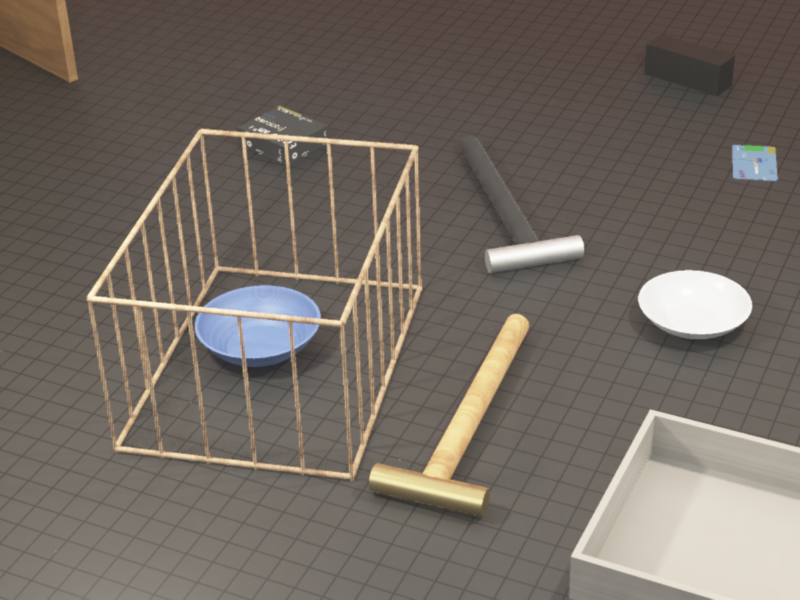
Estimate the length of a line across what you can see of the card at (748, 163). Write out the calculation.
Real span ≈ 5.2 cm
Edge pixels: (733, 163), (775, 163)
Apparent span = 775 - 733 = 42 px
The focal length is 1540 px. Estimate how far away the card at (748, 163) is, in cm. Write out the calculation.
Depth = focal length * real span / apparent span = 1540 * 5.2 / 42 = 190.7 cm
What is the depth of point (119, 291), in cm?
174.3
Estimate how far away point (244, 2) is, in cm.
240.3
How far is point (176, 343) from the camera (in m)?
1.648
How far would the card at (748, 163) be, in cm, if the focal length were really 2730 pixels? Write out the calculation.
Depth = focal length * real span / apparent span = 2730 * 5.2 / 42 = 338.0 cm
